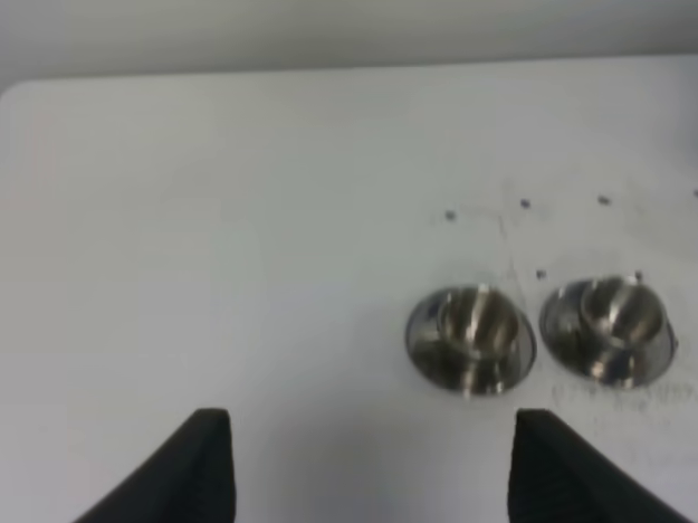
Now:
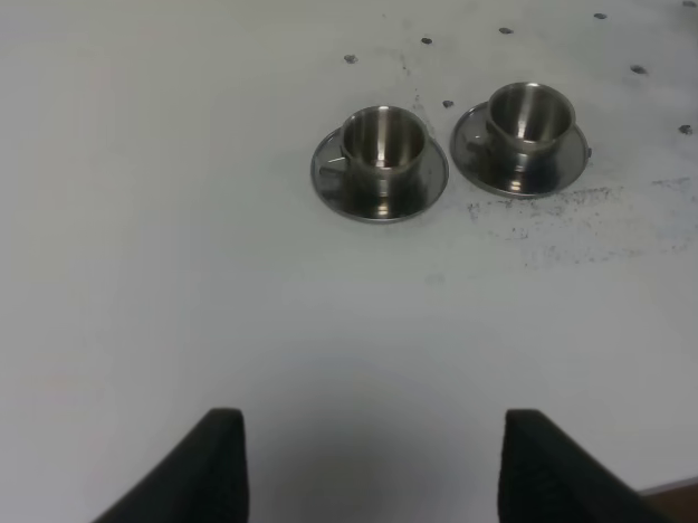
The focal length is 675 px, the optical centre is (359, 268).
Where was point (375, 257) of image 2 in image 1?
[460, 433]
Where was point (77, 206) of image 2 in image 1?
[195, 344]
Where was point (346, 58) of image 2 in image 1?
[446, 214]
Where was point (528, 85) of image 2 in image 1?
[623, 280]
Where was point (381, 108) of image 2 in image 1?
[479, 289]
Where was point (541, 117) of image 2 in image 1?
[632, 316]
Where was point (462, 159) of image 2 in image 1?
[551, 337]
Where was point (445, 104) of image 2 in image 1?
[538, 274]
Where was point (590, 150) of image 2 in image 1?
[677, 343]
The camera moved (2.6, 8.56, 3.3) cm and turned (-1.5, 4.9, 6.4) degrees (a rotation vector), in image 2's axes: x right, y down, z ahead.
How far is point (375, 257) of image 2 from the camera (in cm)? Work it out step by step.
Match in image 1: (460, 433)
Lens distortion: small
Without the rotation = (460, 433) rotated by (1.5, -4.9, -6.4) degrees = (418, 404)
Shift in y = 404 - 257 = 147 px
Pixels from centre = 404 - 268 = 136 px
Depth = (focal length · move down - pixels from centre · move ahead) / shift = (675 · 8.56 - 136 · 3.3) / 147 = (5778 - 448.8) / 147 = 5329.2 / 147 = 36.3 cm
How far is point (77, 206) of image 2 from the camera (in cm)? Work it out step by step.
Match in image 1: (195, 344)
Lens distortion: small
Without the rotation = (195, 344) rotated by (1.5, -4.9, -6.4) degrees = (142, 349)
Shift in y = 349 - 206 = 143 px
Pixels from centre = 349 - 268 = 81 px
Depth = (focal length · move down - pixels from centre · move ahead) / shift = (675 · 8.56 - 81 · 3.3) / 143 = (5778 - 267.3) / 143 = 5510.7 / 143 = 38.5 cm
